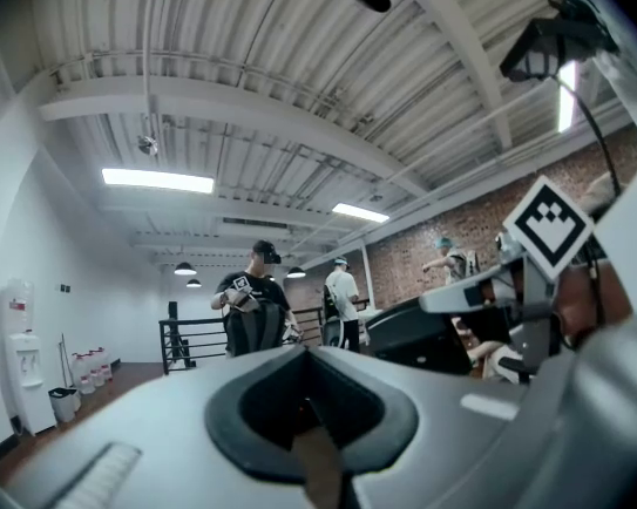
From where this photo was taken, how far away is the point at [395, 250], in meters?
I'd say 3.840 meters.
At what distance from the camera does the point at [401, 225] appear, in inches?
About 146.3 inches from the camera.
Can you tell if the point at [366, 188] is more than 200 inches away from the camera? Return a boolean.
False
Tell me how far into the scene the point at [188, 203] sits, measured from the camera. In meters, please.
That's 2.314 meters.
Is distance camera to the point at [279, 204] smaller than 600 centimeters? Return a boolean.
True
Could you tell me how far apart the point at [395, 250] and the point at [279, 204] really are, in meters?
They're about 2.665 meters apart.
